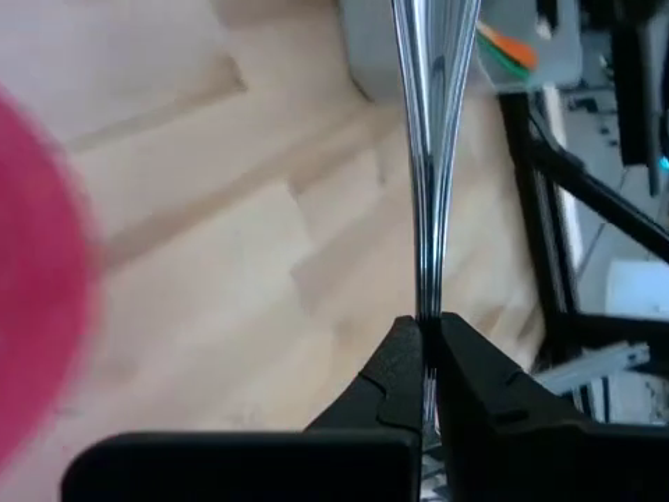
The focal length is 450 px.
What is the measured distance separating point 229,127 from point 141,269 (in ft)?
0.242

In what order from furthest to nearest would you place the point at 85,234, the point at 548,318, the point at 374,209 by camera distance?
the point at 548,318 → the point at 374,209 → the point at 85,234

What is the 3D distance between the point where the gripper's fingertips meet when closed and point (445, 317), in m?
0.009

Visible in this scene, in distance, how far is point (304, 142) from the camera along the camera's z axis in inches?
9.52

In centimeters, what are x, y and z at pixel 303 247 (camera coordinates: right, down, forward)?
(-1.6, -0.2, 24.1)

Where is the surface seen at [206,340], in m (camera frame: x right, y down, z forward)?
(-0.055, 0.039, 0.201)

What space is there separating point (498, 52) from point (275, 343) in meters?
0.274

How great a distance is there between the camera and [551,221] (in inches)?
18.63

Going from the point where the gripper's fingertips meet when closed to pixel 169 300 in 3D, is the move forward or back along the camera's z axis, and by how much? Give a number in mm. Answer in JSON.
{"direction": "forward", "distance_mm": 82}

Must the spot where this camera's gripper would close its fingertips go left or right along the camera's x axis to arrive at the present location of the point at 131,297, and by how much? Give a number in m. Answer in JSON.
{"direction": "left", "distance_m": 0.097}

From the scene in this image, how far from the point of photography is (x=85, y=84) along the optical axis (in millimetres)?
168

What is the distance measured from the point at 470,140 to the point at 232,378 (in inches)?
10.94

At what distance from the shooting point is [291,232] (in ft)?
0.773

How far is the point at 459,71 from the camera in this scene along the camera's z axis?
0.098 metres

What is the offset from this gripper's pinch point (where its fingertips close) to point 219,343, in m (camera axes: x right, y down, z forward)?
(-0.071, 0.021, 0.098)

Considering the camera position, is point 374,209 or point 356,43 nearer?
point 356,43

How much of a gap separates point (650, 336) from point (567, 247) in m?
0.128

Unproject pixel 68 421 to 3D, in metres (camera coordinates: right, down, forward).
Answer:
(-0.091, 0.059, 0.164)

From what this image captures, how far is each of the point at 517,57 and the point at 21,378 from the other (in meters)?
0.366

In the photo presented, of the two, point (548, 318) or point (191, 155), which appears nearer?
point (191, 155)

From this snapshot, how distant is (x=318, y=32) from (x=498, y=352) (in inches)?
8.63

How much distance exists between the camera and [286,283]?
0.766ft

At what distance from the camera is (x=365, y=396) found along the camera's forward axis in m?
0.067

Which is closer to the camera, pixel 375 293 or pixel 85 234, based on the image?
pixel 85 234

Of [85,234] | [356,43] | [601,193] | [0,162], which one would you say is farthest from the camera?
[601,193]

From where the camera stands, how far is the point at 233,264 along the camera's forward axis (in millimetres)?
211

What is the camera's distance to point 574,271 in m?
0.524
